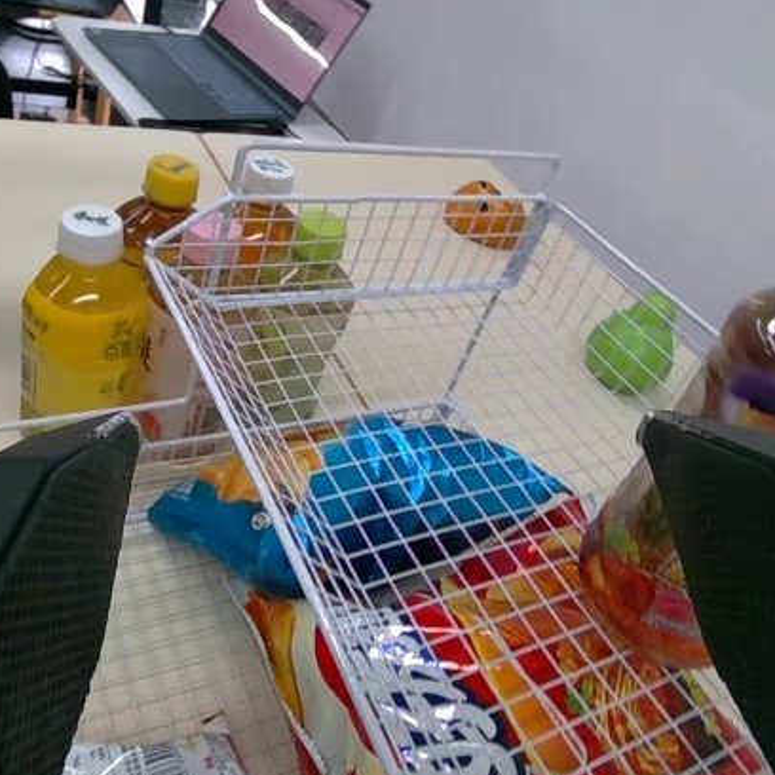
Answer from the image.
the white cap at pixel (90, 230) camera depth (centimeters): 33.5
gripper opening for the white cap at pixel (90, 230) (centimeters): 2.8
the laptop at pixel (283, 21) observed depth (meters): 1.071
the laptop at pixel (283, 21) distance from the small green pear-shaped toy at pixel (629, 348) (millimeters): 767
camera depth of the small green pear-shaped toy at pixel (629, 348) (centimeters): 55.9
